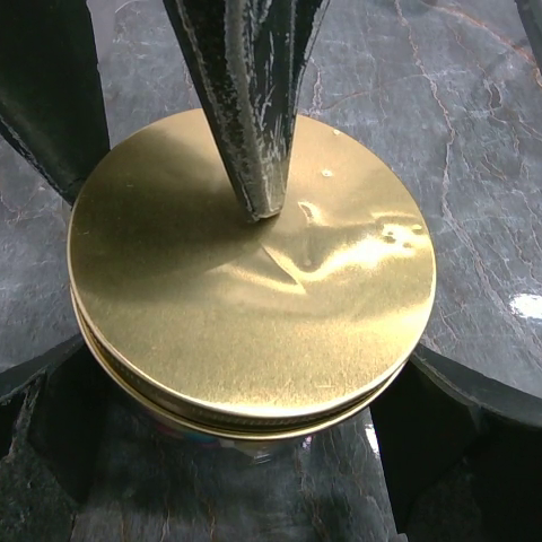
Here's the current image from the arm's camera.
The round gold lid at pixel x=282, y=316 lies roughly 63 millimetres from the fingertips.
